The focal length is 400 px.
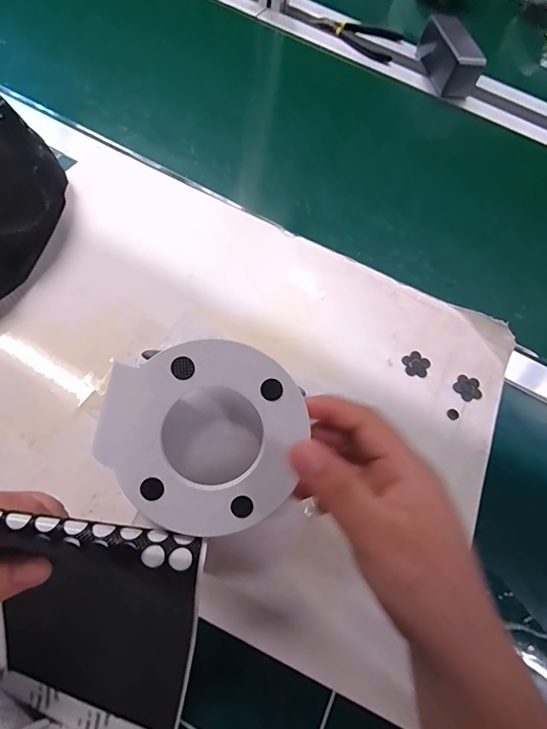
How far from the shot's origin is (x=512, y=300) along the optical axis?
45.1cm

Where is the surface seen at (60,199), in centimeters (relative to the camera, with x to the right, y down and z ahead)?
(-20.5, -15.9, 38.9)

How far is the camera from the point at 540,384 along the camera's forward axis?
0.396m

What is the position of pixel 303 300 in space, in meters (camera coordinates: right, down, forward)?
(0.029, -0.063, 0.398)

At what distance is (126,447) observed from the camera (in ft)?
0.610

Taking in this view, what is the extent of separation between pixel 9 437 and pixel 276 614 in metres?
0.230

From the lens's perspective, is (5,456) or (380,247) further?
(380,247)

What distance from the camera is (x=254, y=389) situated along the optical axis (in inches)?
7.57

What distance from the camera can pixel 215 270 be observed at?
40.2 centimetres

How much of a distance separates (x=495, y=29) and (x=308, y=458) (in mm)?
1214

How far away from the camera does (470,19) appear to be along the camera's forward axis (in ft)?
3.068

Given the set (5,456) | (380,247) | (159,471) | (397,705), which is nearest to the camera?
(159,471)

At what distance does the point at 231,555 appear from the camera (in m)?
0.287

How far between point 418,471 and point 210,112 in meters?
0.977

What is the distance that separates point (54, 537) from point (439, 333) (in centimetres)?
36.1

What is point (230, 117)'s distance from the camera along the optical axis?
898 millimetres

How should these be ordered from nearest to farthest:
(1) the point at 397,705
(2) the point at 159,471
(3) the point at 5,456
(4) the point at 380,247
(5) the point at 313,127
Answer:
(2) the point at 159,471, (1) the point at 397,705, (3) the point at 5,456, (4) the point at 380,247, (5) the point at 313,127

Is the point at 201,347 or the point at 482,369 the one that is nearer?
the point at 201,347

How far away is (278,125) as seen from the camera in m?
0.858

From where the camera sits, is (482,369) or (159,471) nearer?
(159,471)

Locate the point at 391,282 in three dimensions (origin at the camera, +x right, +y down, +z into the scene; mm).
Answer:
(124, -86, 423)

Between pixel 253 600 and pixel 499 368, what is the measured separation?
0.305 metres

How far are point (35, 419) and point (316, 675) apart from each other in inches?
10.48
